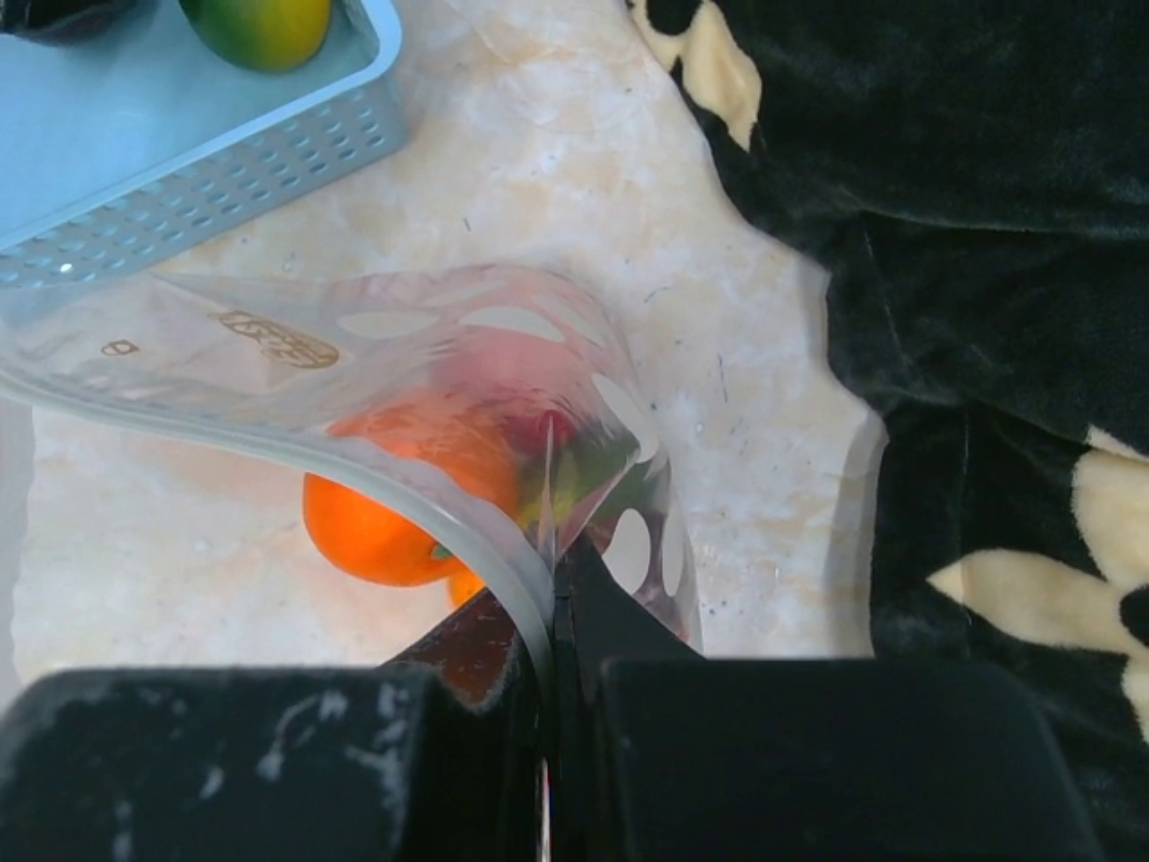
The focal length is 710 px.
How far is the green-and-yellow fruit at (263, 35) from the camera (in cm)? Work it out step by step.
Actual size: about 5.4 cm
Endpoints: (200, 35), (324, 35)
Size in the image = 324 - 200 = 124 px
Distance = focal length * actual size / size in the image = 710 * 5.4 / 124 = 30.9 cm
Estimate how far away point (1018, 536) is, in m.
0.29
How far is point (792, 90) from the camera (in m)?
0.31
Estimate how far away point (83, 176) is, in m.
0.34
